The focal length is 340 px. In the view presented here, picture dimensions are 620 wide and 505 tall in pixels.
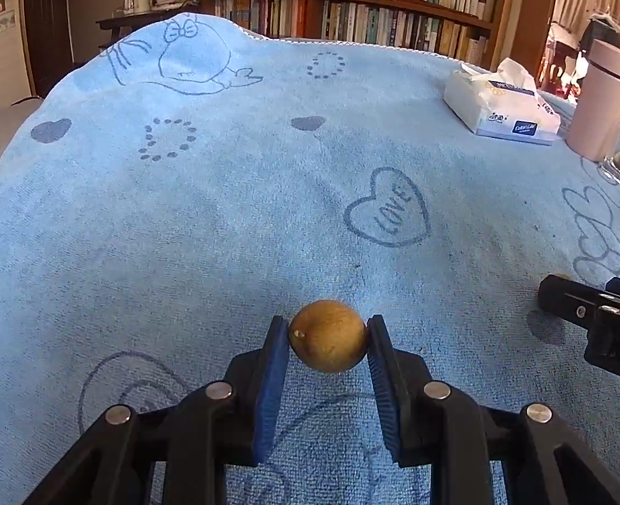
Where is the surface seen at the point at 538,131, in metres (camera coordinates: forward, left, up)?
(0.310, -0.262, 0.137)

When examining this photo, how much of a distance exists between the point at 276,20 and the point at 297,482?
182.7 cm

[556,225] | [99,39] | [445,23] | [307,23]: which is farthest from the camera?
[99,39]

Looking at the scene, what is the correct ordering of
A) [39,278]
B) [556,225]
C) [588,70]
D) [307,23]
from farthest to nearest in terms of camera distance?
[307,23] → [588,70] → [556,225] → [39,278]

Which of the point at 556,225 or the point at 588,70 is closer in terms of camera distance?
the point at 556,225

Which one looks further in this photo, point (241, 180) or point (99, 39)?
point (99, 39)

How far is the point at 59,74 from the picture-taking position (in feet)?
10.239

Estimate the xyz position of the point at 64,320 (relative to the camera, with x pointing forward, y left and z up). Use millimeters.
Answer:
(141, 127, -36)

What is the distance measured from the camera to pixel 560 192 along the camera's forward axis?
25.2 centimetres

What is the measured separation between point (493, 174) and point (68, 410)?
0.335 m

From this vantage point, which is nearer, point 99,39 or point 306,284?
point 306,284

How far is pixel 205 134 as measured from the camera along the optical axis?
0.873 ft

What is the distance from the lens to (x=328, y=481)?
4.27 inches

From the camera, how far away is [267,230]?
0.653 feet

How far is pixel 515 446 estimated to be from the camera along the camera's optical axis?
0.196 feet

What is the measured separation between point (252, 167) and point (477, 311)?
177 mm

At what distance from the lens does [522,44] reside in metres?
0.981

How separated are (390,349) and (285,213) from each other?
0.132m

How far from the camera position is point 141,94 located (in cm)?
26.0

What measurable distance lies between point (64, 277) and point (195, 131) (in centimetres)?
16.6

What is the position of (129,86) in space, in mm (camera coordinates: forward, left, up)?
(262, 173, 154)

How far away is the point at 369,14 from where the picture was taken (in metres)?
1.163

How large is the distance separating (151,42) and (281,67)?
0.564 feet
